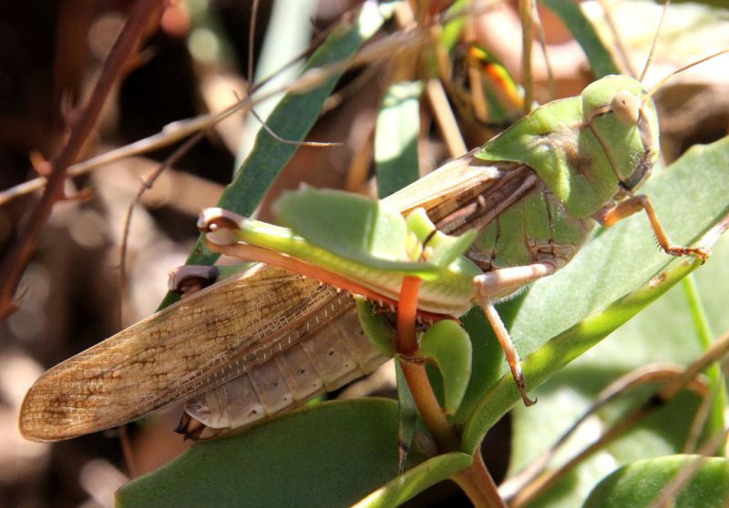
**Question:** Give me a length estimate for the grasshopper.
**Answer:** 0.068 m.

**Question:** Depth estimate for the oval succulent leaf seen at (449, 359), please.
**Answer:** 0.097 m.

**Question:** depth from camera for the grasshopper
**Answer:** 0.117 m.

